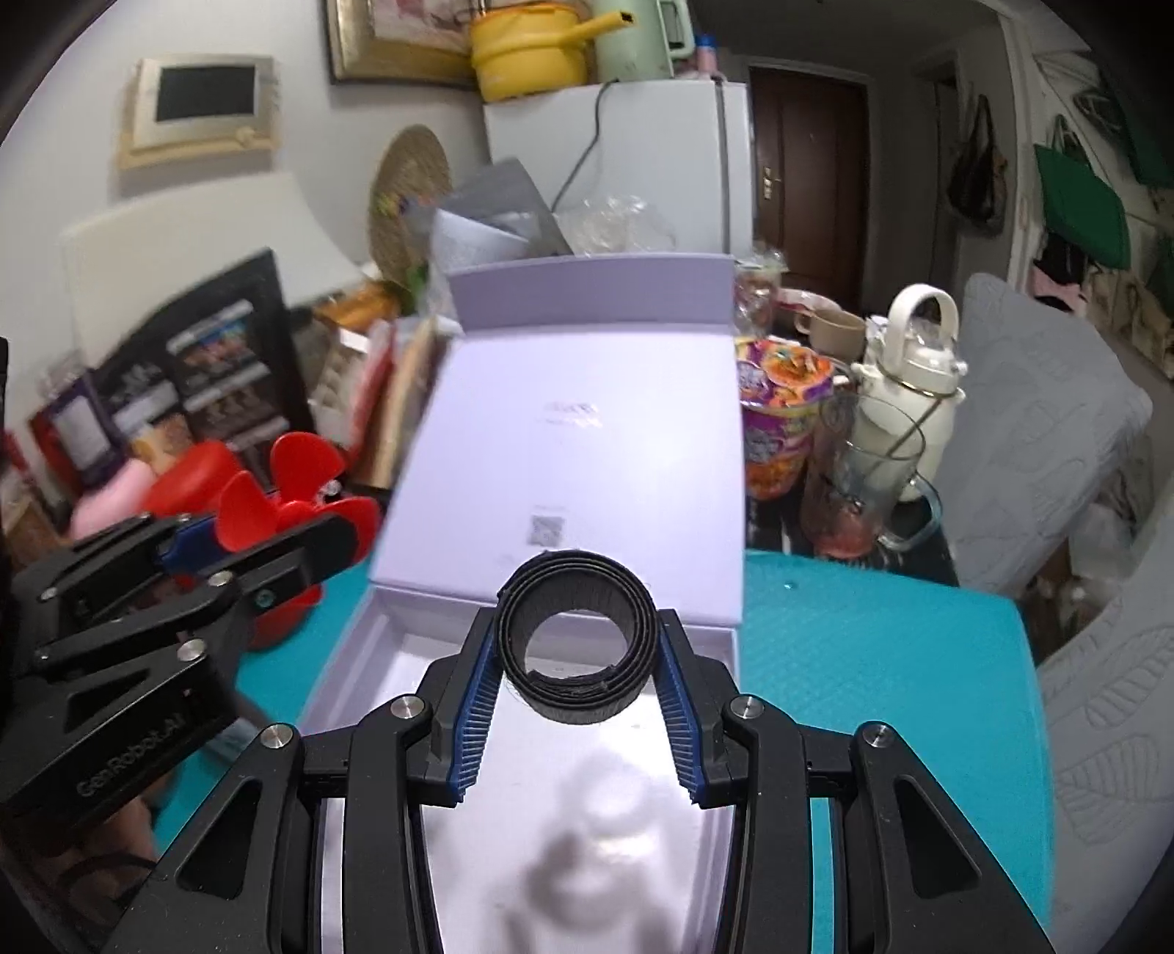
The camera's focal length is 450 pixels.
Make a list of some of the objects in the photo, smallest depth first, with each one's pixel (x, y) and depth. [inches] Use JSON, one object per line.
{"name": "red fan", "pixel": [302, 464], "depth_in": 4.8}
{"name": "white thermos jug", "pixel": [916, 368], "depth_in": 10.7}
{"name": "white open box", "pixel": [617, 437], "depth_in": 10.8}
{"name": "clear glass pitcher", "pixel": [866, 450], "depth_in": 11.7}
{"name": "instant noodle cup", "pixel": [784, 385], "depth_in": 12.6}
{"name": "beige mug", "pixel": [839, 334], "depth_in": 20.0}
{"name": "white refrigerator", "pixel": [682, 147], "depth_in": 24.0}

